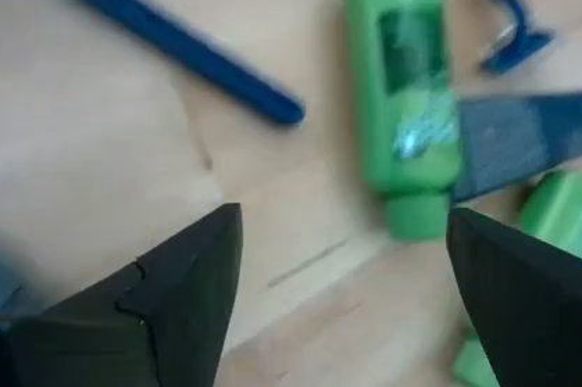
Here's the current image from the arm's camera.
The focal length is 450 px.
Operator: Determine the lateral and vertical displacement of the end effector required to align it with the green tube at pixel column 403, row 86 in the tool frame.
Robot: 23 mm to the right and 22 mm up
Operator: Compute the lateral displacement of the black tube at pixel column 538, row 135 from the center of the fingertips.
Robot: 86 mm to the right
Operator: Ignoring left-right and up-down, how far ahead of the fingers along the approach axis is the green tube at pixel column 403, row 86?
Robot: 54 mm
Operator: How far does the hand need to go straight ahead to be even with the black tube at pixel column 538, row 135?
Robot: 80 mm
